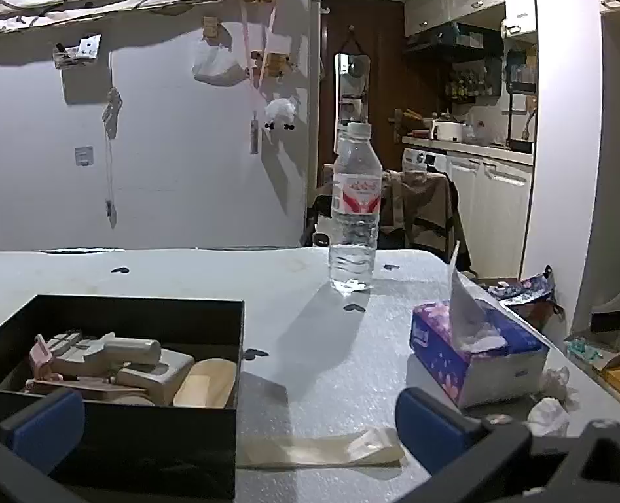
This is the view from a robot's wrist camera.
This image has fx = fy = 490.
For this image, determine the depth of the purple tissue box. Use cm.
37.8 cm

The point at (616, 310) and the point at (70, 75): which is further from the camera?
The point at (616, 310)

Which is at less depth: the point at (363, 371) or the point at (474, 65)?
The point at (363, 371)

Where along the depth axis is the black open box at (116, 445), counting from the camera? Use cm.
25.3 cm

